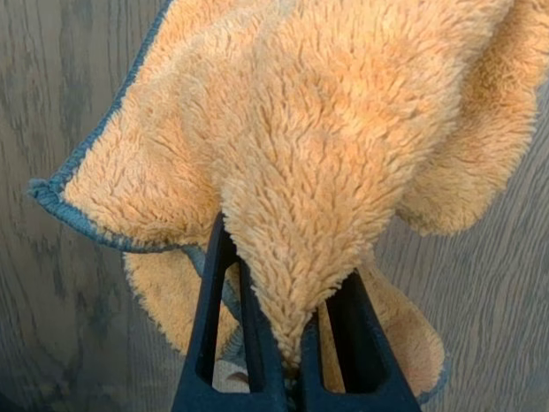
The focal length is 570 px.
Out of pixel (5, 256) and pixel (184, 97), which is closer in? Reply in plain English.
In the depth comparison of pixel (5, 256) and pixel (184, 97), the closer one is pixel (184, 97).
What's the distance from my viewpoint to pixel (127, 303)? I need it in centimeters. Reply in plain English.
The photo places pixel (127, 303) at a depth of 47.8 cm.
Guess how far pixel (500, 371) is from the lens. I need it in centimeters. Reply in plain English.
Pixel (500, 371) has a depth from the camera of 51.7 cm.
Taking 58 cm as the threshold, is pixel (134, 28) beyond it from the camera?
Nope
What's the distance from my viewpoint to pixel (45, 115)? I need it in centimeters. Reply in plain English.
From the lens, pixel (45, 115) is about 42.2 cm away.
